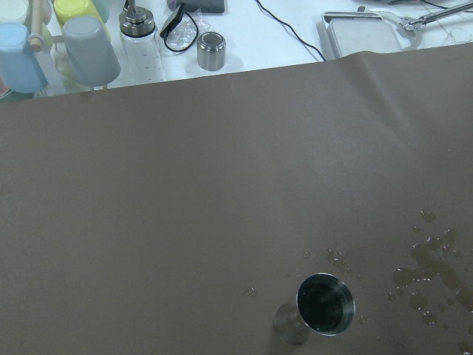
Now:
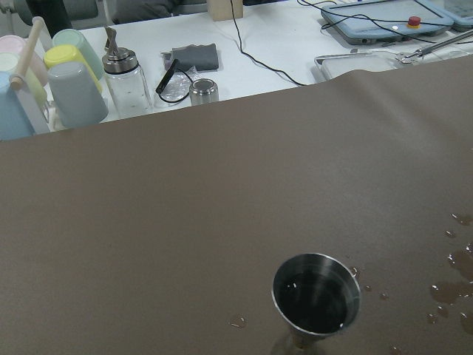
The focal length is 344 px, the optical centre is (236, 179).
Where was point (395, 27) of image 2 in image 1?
out of view
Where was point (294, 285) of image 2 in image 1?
[306, 289]
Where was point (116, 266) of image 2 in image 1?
[150, 239]
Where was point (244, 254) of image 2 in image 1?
[255, 235]
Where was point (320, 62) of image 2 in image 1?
[327, 20]
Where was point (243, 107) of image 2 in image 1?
[255, 83]
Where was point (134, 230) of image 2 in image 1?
[162, 207]
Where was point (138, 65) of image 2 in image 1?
[155, 28]
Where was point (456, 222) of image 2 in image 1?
[422, 219]
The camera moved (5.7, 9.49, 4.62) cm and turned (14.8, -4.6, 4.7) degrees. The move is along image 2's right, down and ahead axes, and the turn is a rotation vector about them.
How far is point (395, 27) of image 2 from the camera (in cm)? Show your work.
Same point in image 1: out of view, so can't triangulate
Estimated depth ~ 87.1 cm
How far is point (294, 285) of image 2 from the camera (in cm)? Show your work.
Same point in image 1: (306, 289)
Lens distortion: small
Without the rotation = (306, 289) rotated by (-14.8, 4.6, -4.7) degrees = (361, 394)
Parallax in y = 394 - 285 = 109 px
Pixels from centre = 394 - 179 = 215 px
Depth = (focal length * move down - pixels from centre * move ahead) / parallax = (344 * 9.49 - 215 * 4.62) / 109 = (3264.56 - 993.3) / 109 = 2271.26 / 109 = 20.8 cm
